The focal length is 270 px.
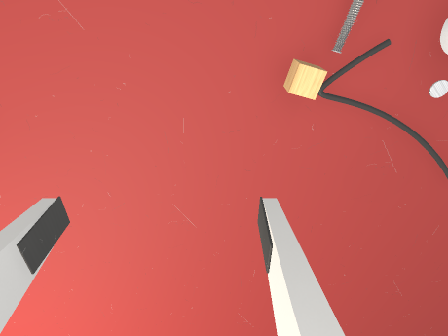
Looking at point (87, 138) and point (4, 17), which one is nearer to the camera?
point (4, 17)

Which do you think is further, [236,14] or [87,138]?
[87,138]

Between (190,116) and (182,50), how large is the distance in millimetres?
70

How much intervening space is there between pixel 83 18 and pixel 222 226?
0.30m

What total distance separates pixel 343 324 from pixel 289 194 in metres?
0.35

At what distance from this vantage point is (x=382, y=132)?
1.045 ft

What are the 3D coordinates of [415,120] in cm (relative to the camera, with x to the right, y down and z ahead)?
(21.9, -5.5, 31.0)

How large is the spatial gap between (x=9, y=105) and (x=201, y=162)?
22.5 cm

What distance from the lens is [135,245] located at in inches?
16.38

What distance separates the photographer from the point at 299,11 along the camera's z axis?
0.26 m

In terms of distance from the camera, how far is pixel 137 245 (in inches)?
16.42

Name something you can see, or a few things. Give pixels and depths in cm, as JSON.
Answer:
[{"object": "coin", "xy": [439, 89], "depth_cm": 29.0}, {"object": "bolt", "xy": [352, 15], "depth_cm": 25.0}, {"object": "cube", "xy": [305, 79], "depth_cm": 26.1}]

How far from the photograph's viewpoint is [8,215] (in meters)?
0.39

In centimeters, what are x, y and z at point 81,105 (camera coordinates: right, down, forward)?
(-16.1, -7.0, 30.5)

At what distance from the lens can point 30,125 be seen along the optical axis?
1.039 ft

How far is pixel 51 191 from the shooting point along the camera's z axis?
0.36m

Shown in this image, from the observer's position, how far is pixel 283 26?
0.26 meters

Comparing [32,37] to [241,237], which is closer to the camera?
[32,37]
